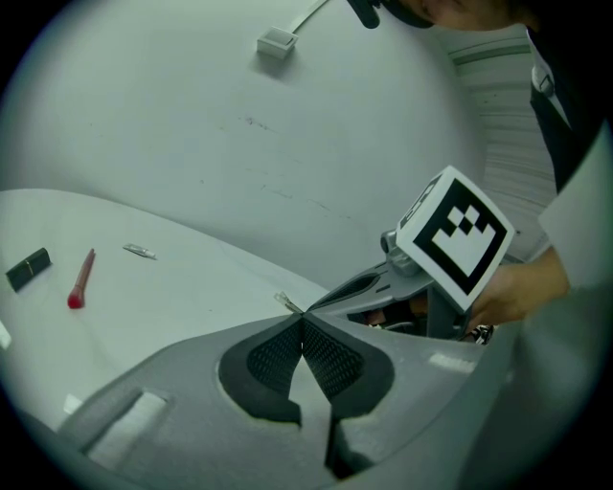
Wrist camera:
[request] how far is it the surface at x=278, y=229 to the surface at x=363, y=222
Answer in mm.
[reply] approx 311 millimetres
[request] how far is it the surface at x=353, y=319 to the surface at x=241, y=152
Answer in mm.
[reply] approx 412 millimetres
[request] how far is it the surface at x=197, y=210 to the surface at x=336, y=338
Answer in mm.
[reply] approx 423 millimetres
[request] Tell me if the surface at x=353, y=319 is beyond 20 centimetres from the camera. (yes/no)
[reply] No.
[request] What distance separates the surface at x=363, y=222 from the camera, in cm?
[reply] Roughly 51.0 centimetres.
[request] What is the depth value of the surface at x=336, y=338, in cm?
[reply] 6.9 centimetres, roughly.
